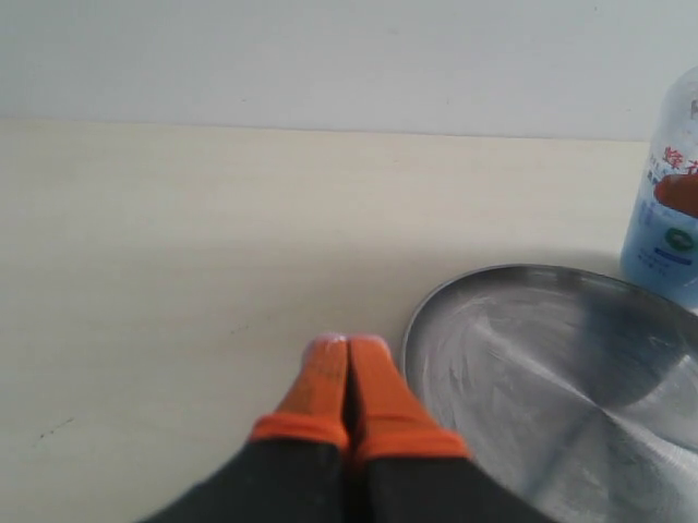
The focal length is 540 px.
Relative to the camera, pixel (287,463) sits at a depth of 0.07 m.
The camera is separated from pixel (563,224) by 0.53 m.
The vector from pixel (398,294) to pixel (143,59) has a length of 0.40 m.
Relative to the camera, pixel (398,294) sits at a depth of 0.42 m.
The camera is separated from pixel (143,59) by 0.60 m.
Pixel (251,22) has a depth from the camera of 0.59 m.
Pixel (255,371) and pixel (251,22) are 0.40 m apart.
